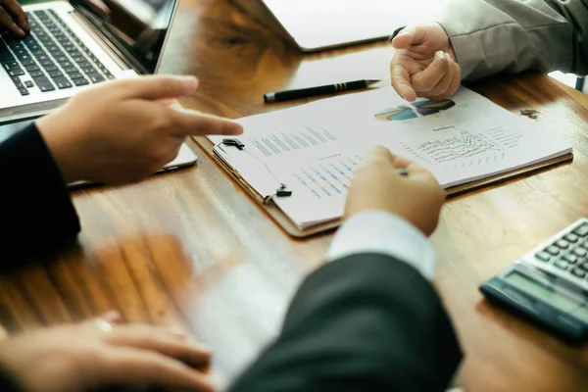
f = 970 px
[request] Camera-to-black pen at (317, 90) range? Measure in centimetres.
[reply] About 98.9 cm
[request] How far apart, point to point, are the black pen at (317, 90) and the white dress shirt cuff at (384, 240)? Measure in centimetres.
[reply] About 35.1 cm
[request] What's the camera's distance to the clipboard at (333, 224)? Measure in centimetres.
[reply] About 77.6 cm
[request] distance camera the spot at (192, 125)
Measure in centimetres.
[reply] About 78.5 cm
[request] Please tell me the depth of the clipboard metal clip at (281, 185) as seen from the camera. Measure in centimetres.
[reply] About 81.9 cm
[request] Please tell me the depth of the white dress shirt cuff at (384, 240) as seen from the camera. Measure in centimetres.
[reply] About 66.9 cm
